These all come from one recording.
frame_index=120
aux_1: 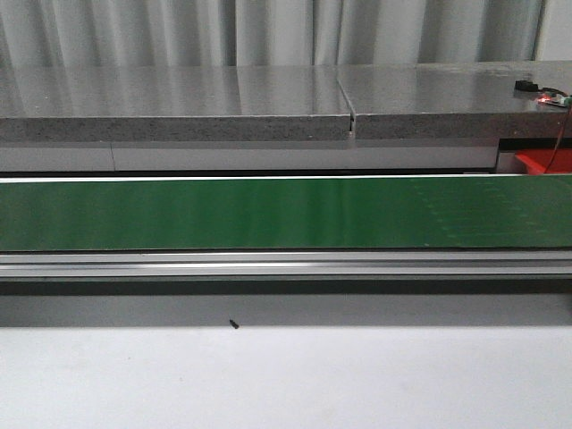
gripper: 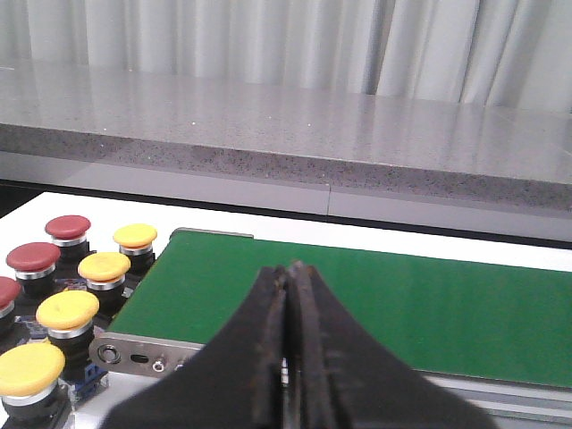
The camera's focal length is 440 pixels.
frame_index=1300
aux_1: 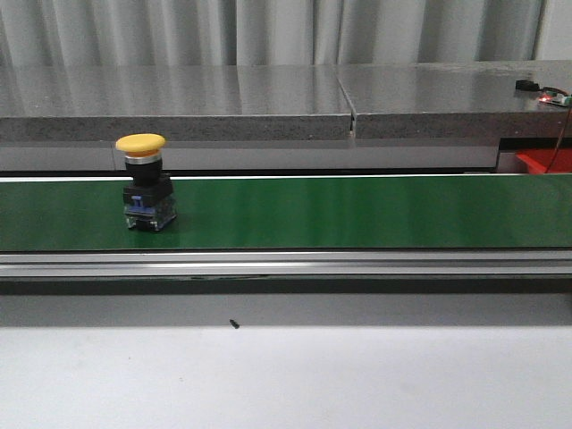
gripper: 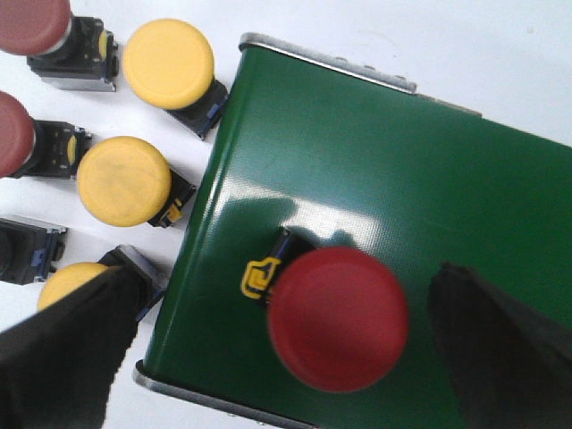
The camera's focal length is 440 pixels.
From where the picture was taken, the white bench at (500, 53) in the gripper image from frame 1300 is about 0.274 metres away.
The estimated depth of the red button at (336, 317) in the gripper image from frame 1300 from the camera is 0.139 metres.
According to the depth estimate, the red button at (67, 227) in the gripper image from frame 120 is 0.400 metres from the camera.
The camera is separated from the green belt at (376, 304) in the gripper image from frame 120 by 0.340 metres.
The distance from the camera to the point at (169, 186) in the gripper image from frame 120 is 0.640 metres.
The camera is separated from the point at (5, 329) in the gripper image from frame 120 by 0.313 metres.
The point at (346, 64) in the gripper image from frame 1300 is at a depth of 0.194 metres.
